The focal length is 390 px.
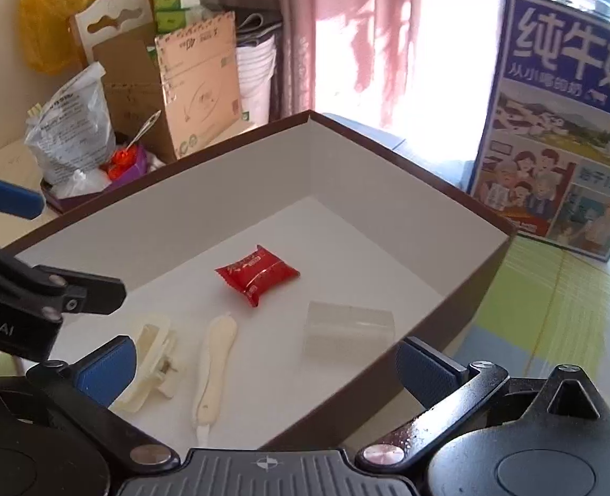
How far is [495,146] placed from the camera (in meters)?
0.38

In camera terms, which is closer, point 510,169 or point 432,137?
point 510,169

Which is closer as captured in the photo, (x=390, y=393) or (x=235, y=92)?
(x=390, y=393)

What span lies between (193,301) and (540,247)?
15.72 inches

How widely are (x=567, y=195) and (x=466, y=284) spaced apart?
0.814ft

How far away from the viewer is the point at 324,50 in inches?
55.06

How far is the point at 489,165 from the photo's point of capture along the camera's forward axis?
39.5cm

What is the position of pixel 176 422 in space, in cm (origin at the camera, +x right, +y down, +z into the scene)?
(-9.7, 13.6, 27.6)

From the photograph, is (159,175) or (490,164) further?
(490,164)

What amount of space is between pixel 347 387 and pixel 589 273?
0.39 meters

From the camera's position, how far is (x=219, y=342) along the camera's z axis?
0.32 metres

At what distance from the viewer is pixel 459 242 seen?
0.32 m

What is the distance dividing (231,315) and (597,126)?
16.26 inches

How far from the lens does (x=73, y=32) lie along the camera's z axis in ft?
3.20

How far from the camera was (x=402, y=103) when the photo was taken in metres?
1.40

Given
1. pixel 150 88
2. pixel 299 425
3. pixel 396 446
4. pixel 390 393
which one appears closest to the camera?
pixel 396 446

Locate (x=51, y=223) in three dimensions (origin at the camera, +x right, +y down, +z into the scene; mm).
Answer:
(-204, -20, 274)

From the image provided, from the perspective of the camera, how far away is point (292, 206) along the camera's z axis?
462 mm

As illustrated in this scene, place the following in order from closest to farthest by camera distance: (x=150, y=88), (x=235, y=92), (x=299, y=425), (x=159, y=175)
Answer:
1. (x=299, y=425)
2. (x=159, y=175)
3. (x=150, y=88)
4. (x=235, y=92)

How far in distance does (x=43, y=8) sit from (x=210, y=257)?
3.927 ft

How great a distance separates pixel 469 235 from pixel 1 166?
1460 millimetres

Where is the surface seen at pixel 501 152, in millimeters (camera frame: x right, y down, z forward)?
(211, -100, 379)

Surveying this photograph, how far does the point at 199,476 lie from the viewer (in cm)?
5.1
